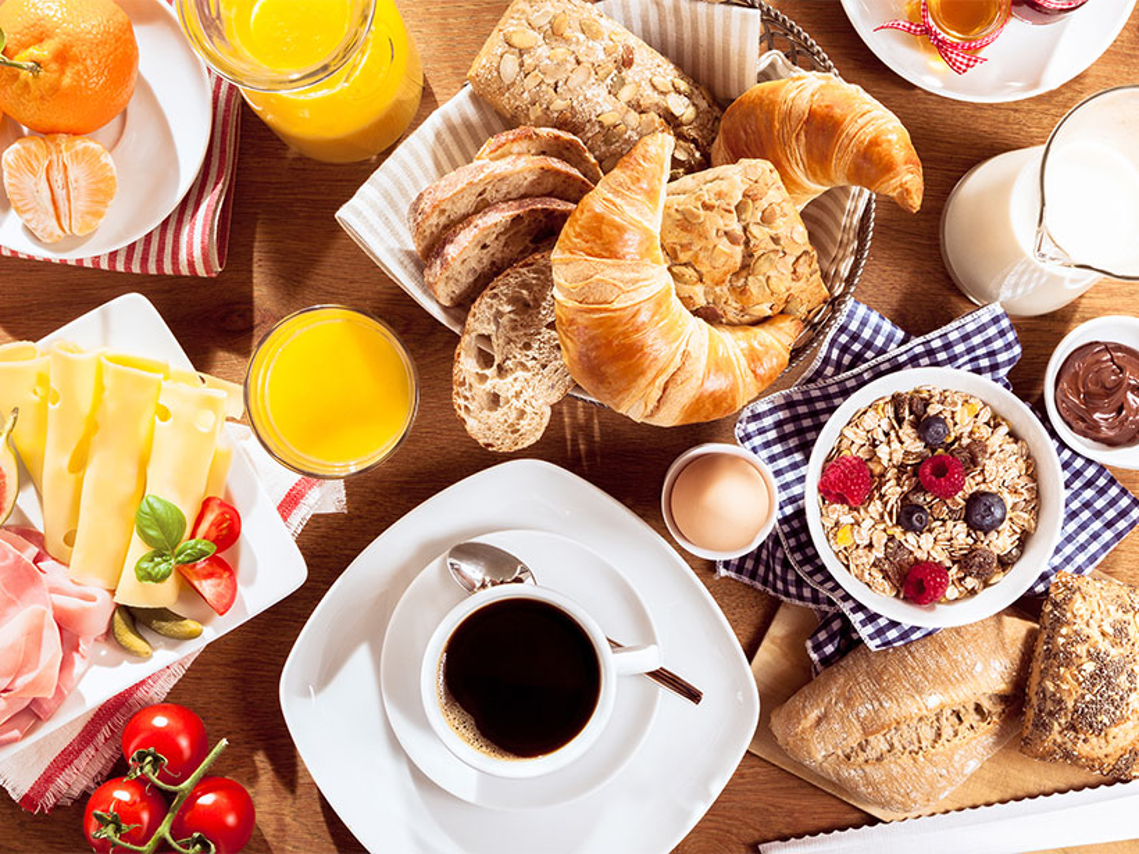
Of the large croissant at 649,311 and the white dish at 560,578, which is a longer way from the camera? the white dish
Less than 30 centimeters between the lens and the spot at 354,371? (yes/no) no
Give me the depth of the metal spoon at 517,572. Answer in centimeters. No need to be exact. ~68 centimeters
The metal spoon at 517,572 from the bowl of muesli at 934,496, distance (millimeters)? ~201 millimeters
